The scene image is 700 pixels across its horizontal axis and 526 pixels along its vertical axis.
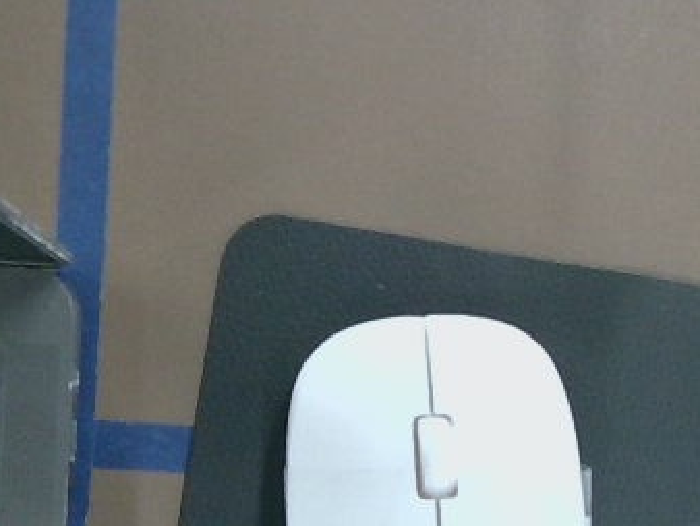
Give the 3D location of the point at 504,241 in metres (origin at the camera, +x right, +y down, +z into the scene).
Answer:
(0.032, -0.005, 0.199)

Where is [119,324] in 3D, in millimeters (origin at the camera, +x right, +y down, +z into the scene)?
(-47, 12, 199)

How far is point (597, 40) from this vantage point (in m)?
0.20

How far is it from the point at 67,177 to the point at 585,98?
0.351 feet

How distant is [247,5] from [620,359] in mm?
106

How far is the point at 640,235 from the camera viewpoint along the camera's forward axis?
0.649ft

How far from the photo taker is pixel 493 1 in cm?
19.9

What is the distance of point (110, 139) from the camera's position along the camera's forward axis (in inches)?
7.82

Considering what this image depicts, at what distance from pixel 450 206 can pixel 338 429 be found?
5.1cm

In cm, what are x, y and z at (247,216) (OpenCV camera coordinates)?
(-2.1, -0.9, 19.9)

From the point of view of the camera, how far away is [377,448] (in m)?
0.19

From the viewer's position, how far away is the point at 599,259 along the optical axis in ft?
0.65

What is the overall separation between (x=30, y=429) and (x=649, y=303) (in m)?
0.13

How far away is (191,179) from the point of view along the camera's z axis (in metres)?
0.20

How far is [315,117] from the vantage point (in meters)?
0.20

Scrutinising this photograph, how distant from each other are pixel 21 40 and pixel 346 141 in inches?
2.65

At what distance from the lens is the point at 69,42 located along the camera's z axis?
0.20 m

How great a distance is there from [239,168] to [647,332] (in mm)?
92
